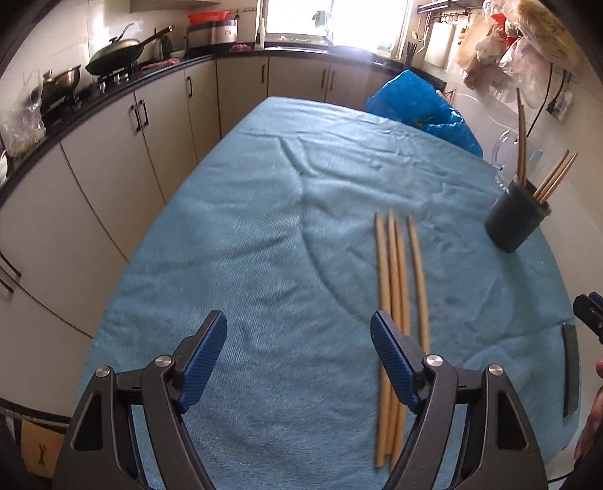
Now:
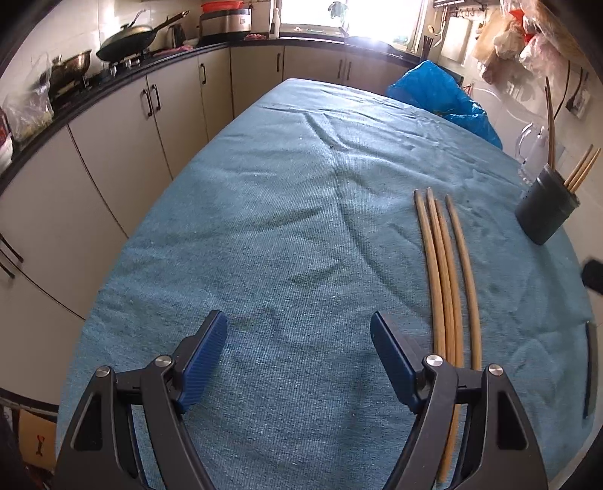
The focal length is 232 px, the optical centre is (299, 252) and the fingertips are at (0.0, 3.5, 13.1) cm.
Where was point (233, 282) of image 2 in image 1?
[213, 302]
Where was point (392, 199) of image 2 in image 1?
[352, 223]
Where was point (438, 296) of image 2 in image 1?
[387, 310]
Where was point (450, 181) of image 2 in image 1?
[415, 198]
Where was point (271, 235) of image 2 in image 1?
[243, 262]
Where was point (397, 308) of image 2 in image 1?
[347, 322]
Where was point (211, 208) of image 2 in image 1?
[194, 239]
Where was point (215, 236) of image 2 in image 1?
[198, 264]
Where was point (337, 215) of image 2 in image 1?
[300, 241]
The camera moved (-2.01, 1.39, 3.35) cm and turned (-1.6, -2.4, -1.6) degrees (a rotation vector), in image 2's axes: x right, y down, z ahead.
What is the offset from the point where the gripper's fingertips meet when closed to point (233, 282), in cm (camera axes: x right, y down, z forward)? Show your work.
Same point in image 1: (213, 302)
Lens distortion: too large to triangulate
Depth by eye ≈ 13.7 cm
Right of the camera ≈ -4.0 cm
Down from the camera ≈ 1.9 cm
From the fingertips = (right, down, depth) - fingertips = (-4.0, 1.9, 13.7) - (0.0, 3.5, 13.1) = (-4.0, -1.6, 0.6) cm
If I closed now, would that point be between the fingertips? maybe
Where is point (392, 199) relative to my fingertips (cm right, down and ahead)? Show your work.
Same point in image 1: (352, 223)
Lens distortion: too large to triangulate
Depth by eye ≈ 19.8 cm
Right of the camera ≈ 8.6 cm
Down from the camera ≈ -4.8 cm
From the fingertips = (right, down, depth) - fingertips = (8.6, -4.8, 19.8) - (0.0, 3.5, 13.1) = (8.6, -8.3, 6.7) cm
If I closed now, would that point be between the fingertips? no
